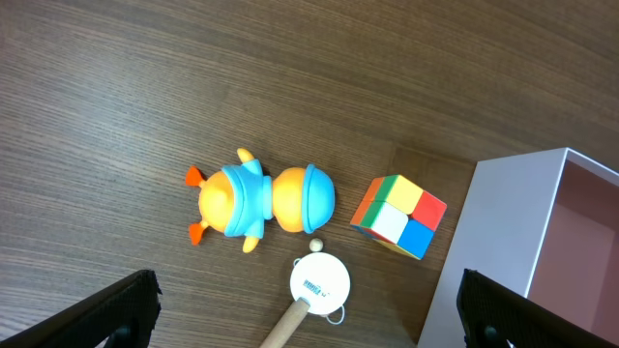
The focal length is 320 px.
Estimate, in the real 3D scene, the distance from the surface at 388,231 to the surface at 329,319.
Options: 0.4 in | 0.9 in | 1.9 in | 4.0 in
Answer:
4.0 in
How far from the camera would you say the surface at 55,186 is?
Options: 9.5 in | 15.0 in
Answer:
9.5 in
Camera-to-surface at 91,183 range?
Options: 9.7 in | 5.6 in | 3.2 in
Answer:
9.7 in
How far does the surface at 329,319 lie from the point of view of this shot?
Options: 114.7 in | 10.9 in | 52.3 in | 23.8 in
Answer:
10.9 in
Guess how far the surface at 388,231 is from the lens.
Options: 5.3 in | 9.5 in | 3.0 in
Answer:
9.5 in
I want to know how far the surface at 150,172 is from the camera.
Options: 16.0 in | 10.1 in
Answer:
10.1 in
